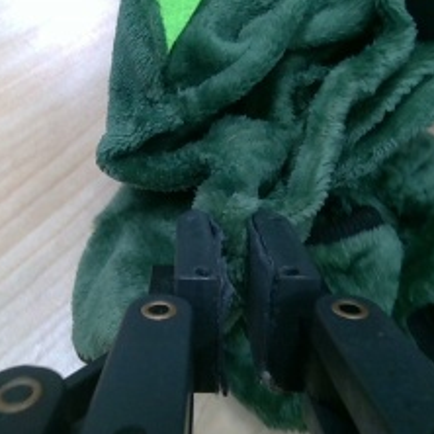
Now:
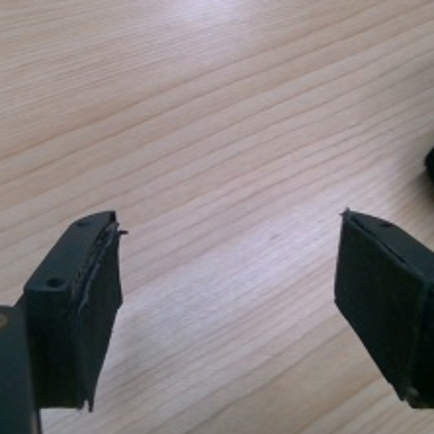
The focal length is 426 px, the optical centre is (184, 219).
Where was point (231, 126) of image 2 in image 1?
out of view
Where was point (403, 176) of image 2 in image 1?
hidden
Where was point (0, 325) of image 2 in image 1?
on the gripper
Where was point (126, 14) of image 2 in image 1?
out of view
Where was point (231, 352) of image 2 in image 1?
out of view
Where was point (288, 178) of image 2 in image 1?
out of view
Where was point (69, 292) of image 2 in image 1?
on the gripper
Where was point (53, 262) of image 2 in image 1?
on the gripper
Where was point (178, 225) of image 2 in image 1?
out of view
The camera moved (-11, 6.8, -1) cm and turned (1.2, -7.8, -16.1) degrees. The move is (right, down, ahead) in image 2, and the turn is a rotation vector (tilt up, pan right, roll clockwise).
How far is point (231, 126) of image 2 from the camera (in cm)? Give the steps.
In image 1: out of view, so can't triangulate
Estimated depth ≈ 18.4 cm
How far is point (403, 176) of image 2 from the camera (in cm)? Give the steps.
In image 1: hidden, so can't triangulate
Estimated depth ≈ 17.7 cm
